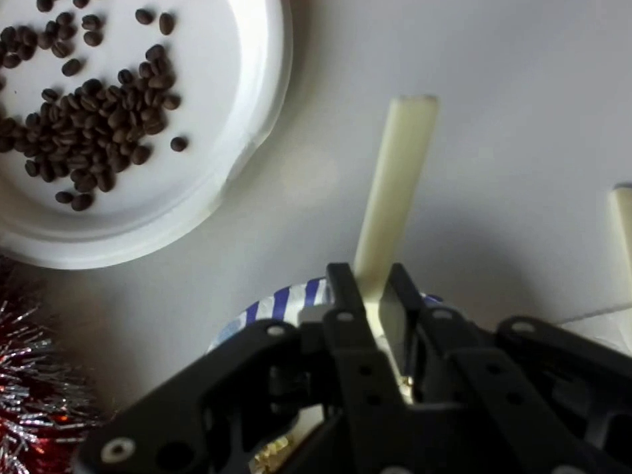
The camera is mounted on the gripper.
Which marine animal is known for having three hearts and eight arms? The octopus is known for having three hearts and eight arms.
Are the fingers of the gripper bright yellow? No, the fingers of the gripper are black.
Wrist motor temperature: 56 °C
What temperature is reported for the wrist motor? The reported wrist motor temperature is 56 °C.
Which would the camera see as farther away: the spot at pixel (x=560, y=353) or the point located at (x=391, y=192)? point located at (x=391, y=192)
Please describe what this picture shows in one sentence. A black gripper holds a flat, cream-coloured strip above a pale surface, with dark brown coffee beans on a white plate at the upper left and red and silver tinsel at the lower left.
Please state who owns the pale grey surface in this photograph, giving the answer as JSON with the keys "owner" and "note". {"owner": null, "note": "The owner of the surface cannot be determined from the photograph."}
